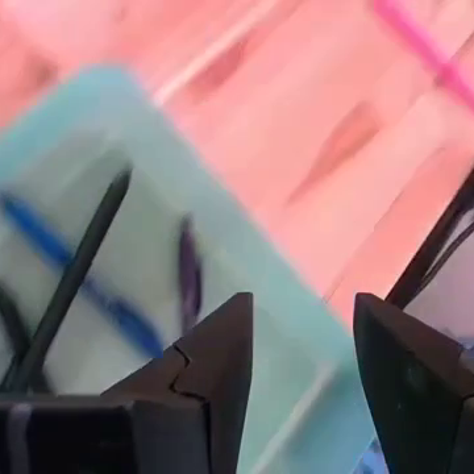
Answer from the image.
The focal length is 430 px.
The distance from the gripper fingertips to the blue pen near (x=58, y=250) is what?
17.5 cm
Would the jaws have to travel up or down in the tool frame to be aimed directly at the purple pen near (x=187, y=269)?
down
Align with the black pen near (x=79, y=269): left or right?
left
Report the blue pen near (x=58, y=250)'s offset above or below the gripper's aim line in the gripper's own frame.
2.8 cm down
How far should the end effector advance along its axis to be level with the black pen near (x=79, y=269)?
11.7 cm
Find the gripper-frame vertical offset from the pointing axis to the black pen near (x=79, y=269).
3.9 cm down
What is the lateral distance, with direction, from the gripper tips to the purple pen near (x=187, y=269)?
6.4 cm left
